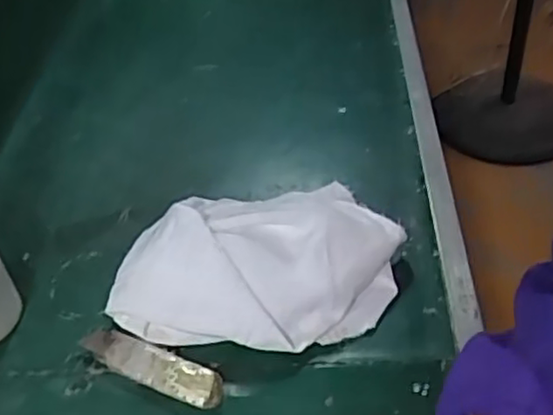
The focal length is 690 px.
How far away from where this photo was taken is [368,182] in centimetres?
61.4

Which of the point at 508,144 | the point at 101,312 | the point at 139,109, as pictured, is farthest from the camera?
the point at 508,144

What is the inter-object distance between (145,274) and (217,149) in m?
0.205

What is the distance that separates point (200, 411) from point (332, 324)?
0.109 m

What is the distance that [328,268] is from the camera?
0.493 meters

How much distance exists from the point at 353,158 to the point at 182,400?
284 mm

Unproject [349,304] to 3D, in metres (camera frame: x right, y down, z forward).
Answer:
(0.053, 0.070, 0.499)

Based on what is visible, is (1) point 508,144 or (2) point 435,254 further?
(1) point 508,144

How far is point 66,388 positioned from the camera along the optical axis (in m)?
0.480

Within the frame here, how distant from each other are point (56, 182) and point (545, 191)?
1436 mm

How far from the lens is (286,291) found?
0.485 meters

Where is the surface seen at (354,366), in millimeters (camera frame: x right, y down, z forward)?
(53, 109, 472)

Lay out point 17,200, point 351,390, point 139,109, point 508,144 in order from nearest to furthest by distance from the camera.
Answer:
point 351,390
point 17,200
point 139,109
point 508,144

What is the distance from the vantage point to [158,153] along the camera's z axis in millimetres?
678

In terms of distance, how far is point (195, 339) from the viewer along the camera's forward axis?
49.0cm

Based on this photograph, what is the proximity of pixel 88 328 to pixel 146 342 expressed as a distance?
0.178 ft

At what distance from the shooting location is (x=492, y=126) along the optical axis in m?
1.856

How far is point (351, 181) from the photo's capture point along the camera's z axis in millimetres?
615

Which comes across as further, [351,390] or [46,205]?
[46,205]

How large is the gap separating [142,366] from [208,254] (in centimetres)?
8.8

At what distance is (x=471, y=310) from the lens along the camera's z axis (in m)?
0.500

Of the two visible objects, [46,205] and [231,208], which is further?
[46,205]

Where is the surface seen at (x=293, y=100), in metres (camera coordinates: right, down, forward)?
(0.017, -0.113, 0.719)
